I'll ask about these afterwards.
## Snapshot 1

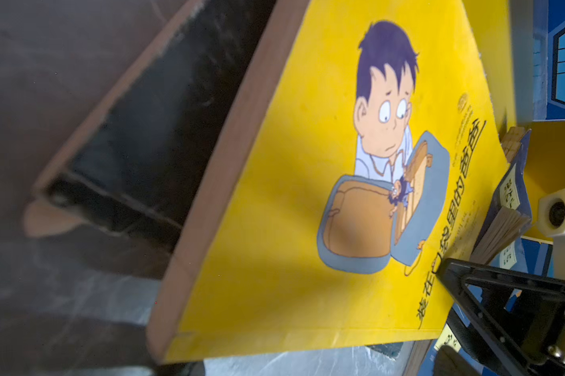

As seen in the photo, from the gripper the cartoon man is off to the right.
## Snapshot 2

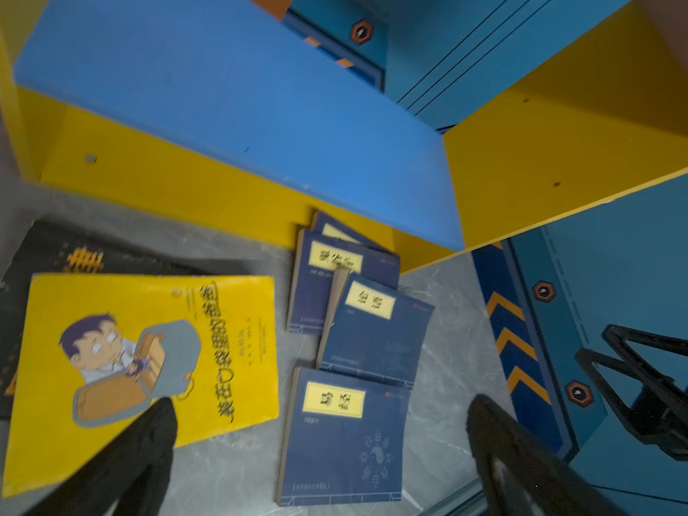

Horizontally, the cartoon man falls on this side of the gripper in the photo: left
